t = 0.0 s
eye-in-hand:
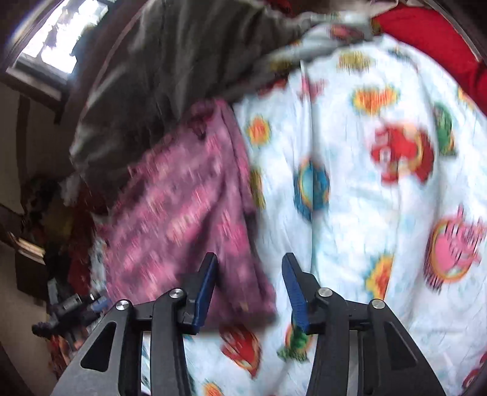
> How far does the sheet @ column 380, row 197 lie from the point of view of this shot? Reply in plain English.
Looking through the camera, the sheet @ column 380, row 197 is about 10.3 cm away.
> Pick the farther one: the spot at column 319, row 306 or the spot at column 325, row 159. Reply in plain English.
Of the spot at column 319, row 306 and the spot at column 325, row 159, the one sitting further away is the spot at column 325, row 159.
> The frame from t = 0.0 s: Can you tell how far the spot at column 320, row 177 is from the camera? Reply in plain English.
Looking through the camera, the spot at column 320, row 177 is about 13.7 cm away.
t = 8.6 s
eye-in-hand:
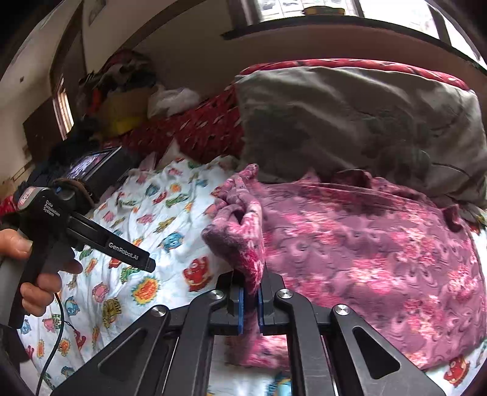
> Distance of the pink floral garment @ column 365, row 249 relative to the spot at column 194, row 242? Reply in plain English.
From the spot at column 194, row 242 to the pink floral garment @ column 365, row 249 it is 23.4 cm.
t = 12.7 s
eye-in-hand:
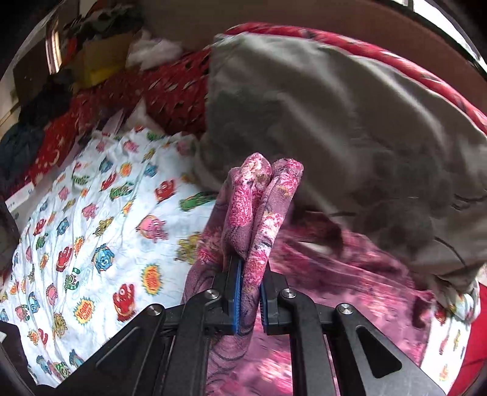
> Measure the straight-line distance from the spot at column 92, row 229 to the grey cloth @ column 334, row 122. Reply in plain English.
The distance separating the spot at column 92, row 229 and the grey cloth @ column 334, row 122 is roughly 42.2 cm.
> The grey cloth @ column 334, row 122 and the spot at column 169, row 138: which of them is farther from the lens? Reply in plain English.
Of the grey cloth @ column 334, row 122 and the spot at column 169, row 138, the more distant from the viewpoint is the spot at column 169, row 138.
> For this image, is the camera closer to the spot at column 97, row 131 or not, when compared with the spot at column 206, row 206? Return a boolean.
False
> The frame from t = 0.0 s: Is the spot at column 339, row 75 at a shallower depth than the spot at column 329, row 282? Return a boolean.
False
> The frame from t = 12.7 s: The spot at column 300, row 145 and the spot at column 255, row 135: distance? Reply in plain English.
Measured point to point, the spot at column 300, row 145 and the spot at column 255, row 135 are 6.4 cm apart.
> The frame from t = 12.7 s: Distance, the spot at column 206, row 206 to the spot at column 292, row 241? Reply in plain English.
The actual distance between the spot at column 206, row 206 and the spot at column 292, row 241 is close to 14.0 cm.
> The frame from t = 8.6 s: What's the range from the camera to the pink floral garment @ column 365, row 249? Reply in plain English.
By my estimate, the pink floral garment @ column 365, row 249 is 18.2 cm from the camera.
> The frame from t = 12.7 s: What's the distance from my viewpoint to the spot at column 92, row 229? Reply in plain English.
From the lens, the spot at column 92, row 229 is about 25.6 cm away.
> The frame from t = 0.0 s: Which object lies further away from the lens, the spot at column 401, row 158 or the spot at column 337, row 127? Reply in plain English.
Of the spot at column 401, row 158 and the spot at column 337, row 127, the camera is farther from the spot at column 337, row 127.
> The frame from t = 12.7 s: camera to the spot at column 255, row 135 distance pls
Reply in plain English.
The depth at the spot at column 255, row 135 is 24.4 cm.
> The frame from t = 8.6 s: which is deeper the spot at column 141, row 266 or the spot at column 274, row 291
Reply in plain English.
Between the spot at column 141, row 266 and the spot at column 274, row 291, the one lying at greater depth is the spot at column 141, row 266.
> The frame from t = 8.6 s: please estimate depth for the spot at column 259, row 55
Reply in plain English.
The estimated depth of the spot at column 259, row 55 from the camera is 53.8 cm.
